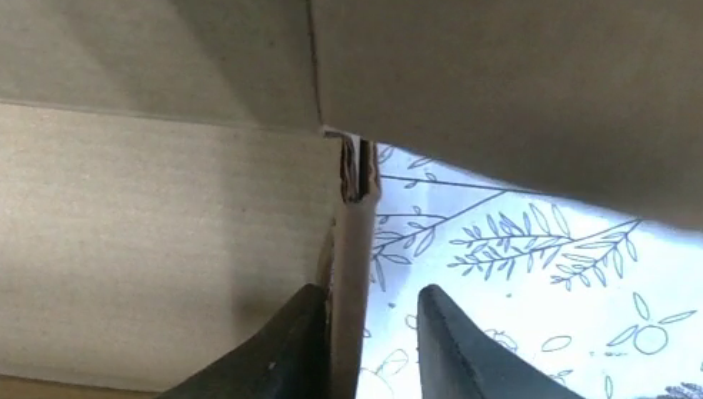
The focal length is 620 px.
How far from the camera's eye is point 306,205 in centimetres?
15.3

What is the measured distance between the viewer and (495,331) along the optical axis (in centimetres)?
16.8

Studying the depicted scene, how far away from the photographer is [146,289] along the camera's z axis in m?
0.17

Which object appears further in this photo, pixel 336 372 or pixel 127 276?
pixel 127 276

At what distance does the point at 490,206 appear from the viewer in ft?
0.51

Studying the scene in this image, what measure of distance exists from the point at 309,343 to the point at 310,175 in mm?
49

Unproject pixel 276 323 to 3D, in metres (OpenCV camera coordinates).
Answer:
(-0.014, 0.023, 0.115)

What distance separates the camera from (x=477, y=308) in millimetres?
166

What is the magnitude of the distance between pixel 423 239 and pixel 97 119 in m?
0.09

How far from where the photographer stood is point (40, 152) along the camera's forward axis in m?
0.15

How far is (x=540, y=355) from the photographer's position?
6.66 inches

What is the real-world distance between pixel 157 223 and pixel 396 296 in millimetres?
65

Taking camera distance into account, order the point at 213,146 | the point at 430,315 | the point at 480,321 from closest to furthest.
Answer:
the point at 430,315, the point at 213,146, the point at 480,321

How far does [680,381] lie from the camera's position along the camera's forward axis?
0.17m

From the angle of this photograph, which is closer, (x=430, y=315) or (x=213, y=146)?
(x=430, y=315)

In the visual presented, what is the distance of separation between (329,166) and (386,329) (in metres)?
0.05

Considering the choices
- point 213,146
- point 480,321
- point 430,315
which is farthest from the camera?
point 480,321

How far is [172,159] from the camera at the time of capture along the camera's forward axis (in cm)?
15.0

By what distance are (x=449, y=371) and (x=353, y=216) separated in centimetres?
4.3

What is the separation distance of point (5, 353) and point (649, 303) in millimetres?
182

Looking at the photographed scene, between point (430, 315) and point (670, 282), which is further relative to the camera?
point (670, 282)

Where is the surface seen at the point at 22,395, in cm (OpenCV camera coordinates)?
(-9.5, 5.7, 17.9)

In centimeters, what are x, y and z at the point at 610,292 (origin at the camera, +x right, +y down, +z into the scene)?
(6.9, 2.5, 16.1)
